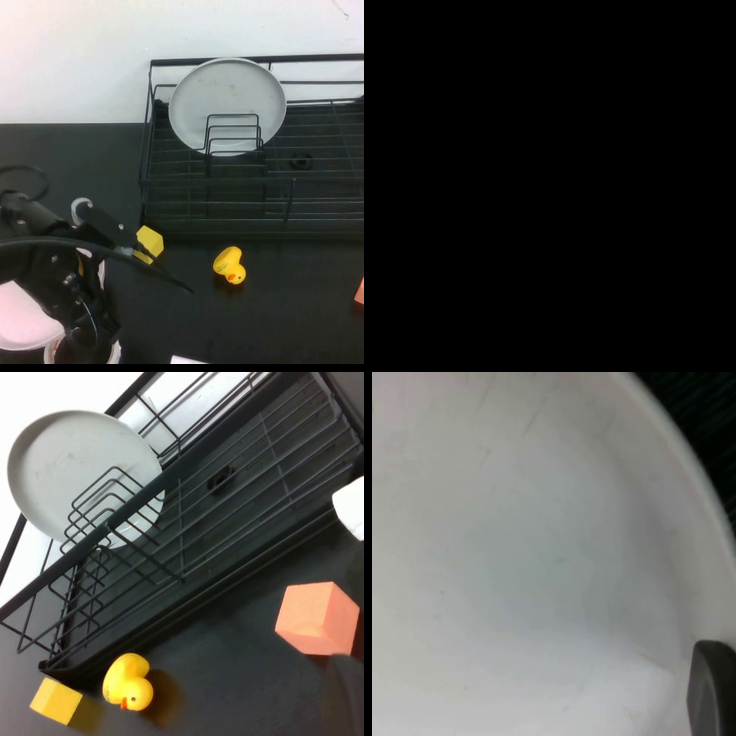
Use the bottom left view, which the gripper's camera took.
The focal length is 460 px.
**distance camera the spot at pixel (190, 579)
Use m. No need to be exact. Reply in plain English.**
Around 0.48 meters.

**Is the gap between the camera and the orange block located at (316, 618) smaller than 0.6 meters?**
Yep.

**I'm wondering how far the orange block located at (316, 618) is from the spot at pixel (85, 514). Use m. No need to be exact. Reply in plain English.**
They're about 0.35 meters apart.

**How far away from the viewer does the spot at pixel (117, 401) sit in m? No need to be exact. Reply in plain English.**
The camera is 0.60 meters from the spot at pixel (117, 401).

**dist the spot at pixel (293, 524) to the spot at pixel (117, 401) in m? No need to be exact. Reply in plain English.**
~0.32 meters

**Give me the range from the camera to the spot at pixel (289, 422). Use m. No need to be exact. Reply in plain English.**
That's 0.55 meters.

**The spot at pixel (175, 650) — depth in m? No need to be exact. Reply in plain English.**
The camera is 0.45 meters from the spot at pixel (175, 650).

